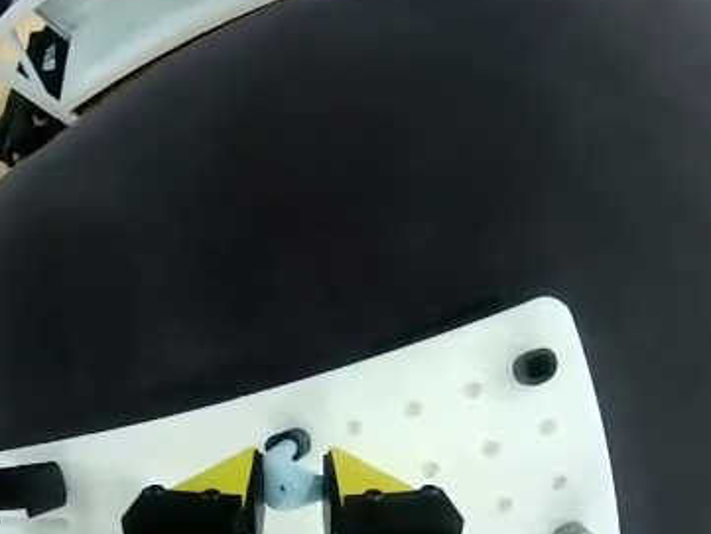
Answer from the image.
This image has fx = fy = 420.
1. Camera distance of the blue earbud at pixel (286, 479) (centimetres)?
Roughly 10.1 centimetres.
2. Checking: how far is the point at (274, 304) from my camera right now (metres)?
The camera is 0.148 metres from the point at (274, 304).
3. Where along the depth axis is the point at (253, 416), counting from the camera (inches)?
That's 5.2 inches.
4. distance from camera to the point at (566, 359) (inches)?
4.8 inches, roughly.
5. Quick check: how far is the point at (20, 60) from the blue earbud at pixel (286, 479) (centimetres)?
About 160.0 centimetres apart.
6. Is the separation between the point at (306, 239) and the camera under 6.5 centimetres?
No.
